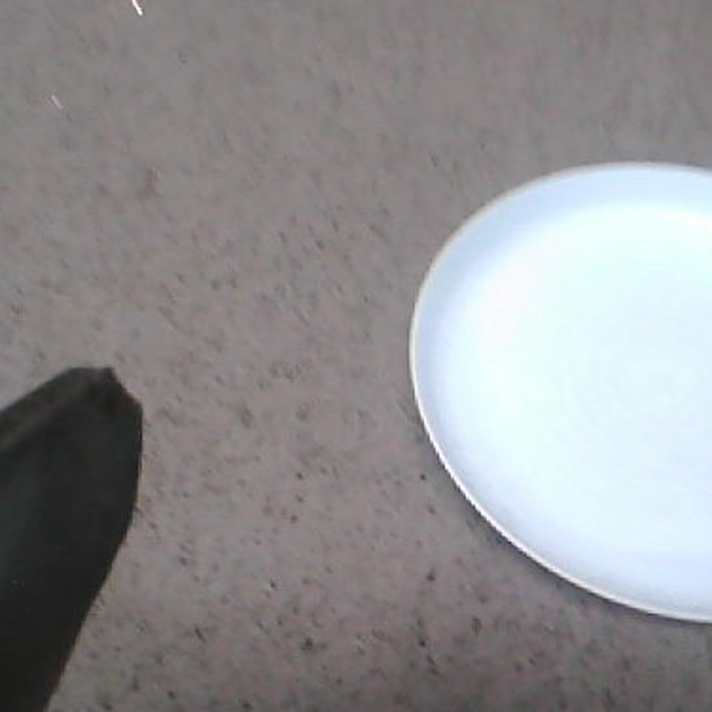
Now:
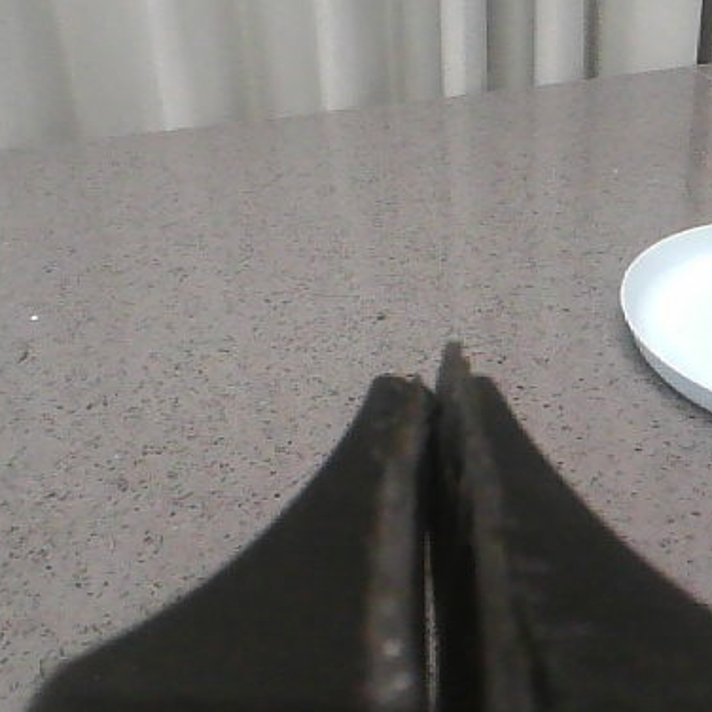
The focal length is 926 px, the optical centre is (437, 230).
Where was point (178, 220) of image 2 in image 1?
out of view
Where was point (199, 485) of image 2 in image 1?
[337, 448]
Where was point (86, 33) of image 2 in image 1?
out of view
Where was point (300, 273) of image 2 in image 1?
[479, 121]
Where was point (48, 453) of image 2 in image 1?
[167, 352]
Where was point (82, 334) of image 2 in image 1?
[215, 166]
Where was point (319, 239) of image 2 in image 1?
[507, 66]
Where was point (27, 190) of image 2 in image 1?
out of view
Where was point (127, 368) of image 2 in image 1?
[264, 235]
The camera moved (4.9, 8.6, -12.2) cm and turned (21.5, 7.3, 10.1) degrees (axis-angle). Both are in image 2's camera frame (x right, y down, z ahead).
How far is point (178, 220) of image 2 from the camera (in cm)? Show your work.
Same point in image 1: out of view, so can't triangulate
Depth by eye ~ 60.7 cm
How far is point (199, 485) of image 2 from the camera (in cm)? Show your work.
Same point in image 1: (337, 448)
Lens distortion: small
Without the rotation = (337, 448) rotated by (-21.5, -7.3, -10.1) degrees = (268, 912)
Shift in y = 912 - 485 = 427 px
Pixels from centre = 912 - 230 = 682 px
Depth = (focal length * move down - pixels from centre * move ahead) / shift = (926 * 8.6 - 682 * (-12.2)) / 427 = (7963.6 - (-8320.4)) / 427 = 16284 / 427 = 38.1 cm
